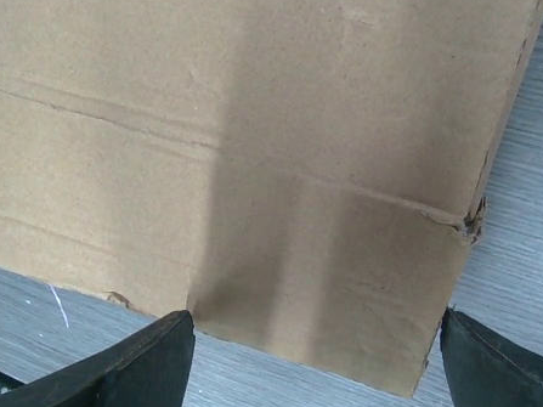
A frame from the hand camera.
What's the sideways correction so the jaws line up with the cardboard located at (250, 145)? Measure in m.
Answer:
left: 0.016 m
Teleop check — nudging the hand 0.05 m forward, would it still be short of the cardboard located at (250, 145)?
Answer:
no
